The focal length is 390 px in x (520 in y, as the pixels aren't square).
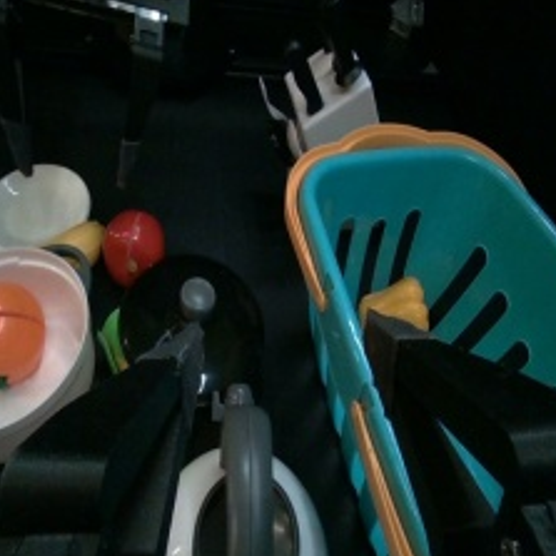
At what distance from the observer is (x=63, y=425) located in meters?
0.080

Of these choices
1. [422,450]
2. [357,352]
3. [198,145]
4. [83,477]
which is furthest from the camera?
[198,145]

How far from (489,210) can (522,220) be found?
0.026 meters

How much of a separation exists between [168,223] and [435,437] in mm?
339

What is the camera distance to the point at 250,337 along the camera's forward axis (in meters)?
0.295

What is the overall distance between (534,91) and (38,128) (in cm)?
58.2

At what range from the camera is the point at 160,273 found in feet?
1.018

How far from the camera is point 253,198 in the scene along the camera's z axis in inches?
17.53

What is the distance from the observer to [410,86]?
0.612 m

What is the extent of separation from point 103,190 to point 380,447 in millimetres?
353

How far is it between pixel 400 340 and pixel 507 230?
23.5 centimetres

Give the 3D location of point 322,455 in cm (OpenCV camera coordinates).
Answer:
(3.5, 10.3, 30.2)

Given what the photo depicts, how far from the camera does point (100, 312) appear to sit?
1.100 ft

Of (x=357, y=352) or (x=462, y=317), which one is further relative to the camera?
(x=462, y=317)

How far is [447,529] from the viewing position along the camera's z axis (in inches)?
3.97

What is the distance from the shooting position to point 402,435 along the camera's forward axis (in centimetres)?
12.0

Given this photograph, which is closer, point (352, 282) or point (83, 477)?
point (83, 477)

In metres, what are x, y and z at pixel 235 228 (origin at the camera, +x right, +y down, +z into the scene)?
(-0.045, -0.040, 0.416)

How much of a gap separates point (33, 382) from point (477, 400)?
0.316 m

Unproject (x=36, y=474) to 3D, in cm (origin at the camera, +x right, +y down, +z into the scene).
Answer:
(-4.4, 2.7, 6.9)

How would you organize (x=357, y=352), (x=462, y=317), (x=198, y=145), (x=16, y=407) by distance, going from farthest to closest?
(x=198, y=145) → (x=462, y=317) → (x=16, y=407) → (x=357, y=352)

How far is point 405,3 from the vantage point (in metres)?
0.678

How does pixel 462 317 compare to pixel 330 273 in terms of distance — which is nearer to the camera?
pixel 330 273
